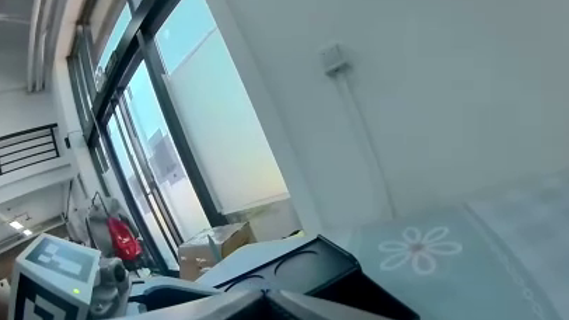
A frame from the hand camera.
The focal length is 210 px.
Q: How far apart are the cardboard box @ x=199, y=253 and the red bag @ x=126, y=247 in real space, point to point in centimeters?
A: Around 168.0 cm.
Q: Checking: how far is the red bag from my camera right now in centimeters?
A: About 219.9 cm from the camera.
